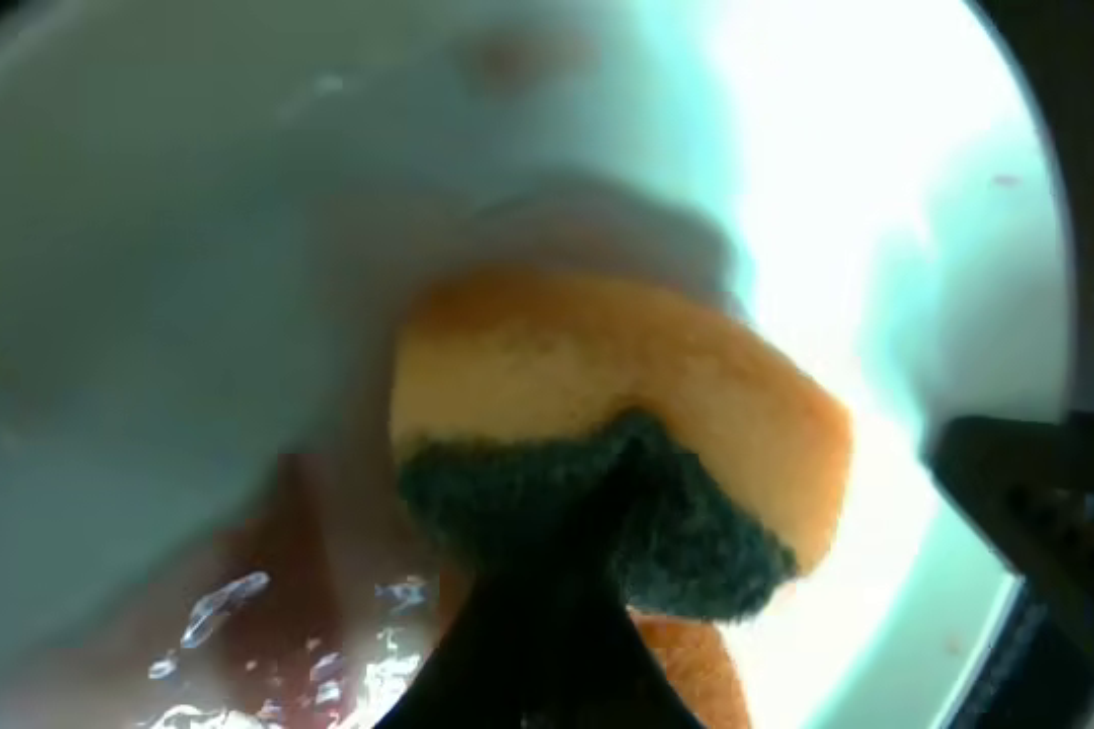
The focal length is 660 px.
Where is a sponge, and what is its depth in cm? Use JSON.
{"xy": [570, 375], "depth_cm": 10.3}
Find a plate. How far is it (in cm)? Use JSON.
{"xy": [193, 173], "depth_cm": 8.4}
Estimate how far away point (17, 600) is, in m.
0.091
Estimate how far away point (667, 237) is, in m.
0.116
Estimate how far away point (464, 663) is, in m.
0.064
